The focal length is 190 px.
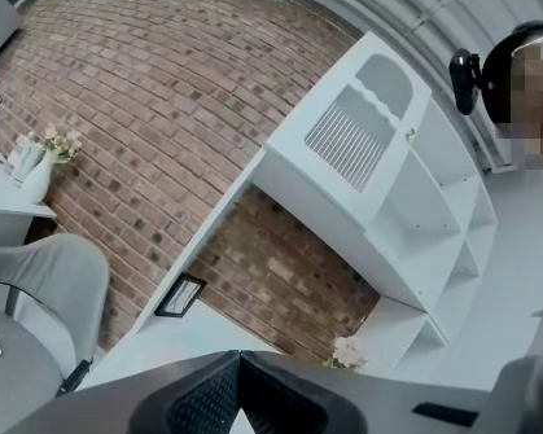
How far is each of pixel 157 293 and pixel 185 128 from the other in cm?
61.1

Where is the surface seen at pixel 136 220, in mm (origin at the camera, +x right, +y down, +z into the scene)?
(-480, -2, 605)

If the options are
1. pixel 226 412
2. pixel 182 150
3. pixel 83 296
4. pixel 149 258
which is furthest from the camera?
pixel 182 150

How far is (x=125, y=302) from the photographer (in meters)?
0.56

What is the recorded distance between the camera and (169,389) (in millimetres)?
47

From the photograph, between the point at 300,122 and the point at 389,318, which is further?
the point at 389,318

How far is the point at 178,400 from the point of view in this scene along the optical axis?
1.67 inches

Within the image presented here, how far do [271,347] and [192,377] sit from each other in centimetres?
68.8

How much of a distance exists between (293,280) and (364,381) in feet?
2.27

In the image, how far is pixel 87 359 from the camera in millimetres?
263

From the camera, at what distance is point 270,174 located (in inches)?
20.38

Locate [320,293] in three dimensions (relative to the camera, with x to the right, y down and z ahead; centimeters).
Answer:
(20.7, 30.4, 75.2)

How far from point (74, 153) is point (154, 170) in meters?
0.32

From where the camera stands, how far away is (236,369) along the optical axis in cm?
8.1

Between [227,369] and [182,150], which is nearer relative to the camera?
[227,369]

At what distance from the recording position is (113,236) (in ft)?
1.89

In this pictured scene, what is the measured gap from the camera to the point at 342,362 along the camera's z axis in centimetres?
50.1

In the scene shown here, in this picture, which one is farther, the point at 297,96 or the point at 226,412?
the point at 297,96

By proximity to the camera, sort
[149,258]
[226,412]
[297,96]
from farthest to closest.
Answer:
[297,96] > [149,258] > [226,412]

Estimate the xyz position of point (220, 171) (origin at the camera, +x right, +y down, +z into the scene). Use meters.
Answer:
(-0.179, -0.169, 0.699)

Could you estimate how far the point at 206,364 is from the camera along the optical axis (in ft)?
0.23

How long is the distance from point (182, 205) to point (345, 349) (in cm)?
74.2

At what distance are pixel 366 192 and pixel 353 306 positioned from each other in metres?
0.57
